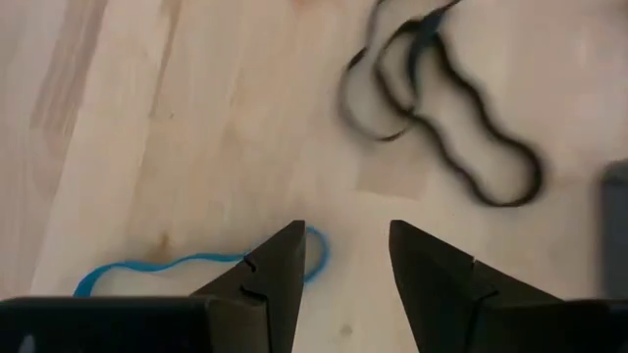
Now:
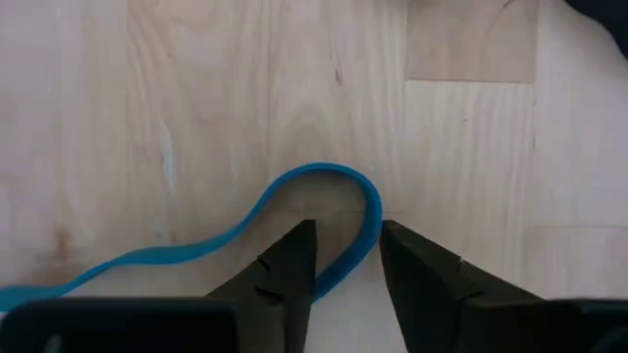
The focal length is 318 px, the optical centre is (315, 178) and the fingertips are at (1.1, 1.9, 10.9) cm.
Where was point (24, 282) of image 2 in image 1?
[141, 258]
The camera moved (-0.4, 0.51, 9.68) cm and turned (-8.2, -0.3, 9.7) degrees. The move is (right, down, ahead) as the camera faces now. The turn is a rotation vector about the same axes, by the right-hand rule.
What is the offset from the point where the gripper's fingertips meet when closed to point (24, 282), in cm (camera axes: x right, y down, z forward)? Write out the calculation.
Match in image 1: (141, 258)
Lens distortion: small
Without the rotation = (141, 258) rotated by (8.2, 0.3, -9.7) degrees = (160, 238)
Disparity in x = 160 - 24 = 136 px
Pixels from centre = 160 - 315 = -155 px
Depth = (focal length · move right - pixels from centre · move ahead) / disparity = (318 · (-0.4) - (-155) · 9.68) / 136 = (-127.2 - (-1500.4)) / 136 = 1373.2 / 136 = 10.1 cm
Right of the camera ≈ -9.4 cm
Down from the camera ≈ 3.4 cm
From the fingertips = (right, down, depth) - fingertips = (-9.4, 3.4, 10.1) - (1.1, 1.9, 10.9) = (-10.5, 1.5, -0.8) cm
Between the fingers? no
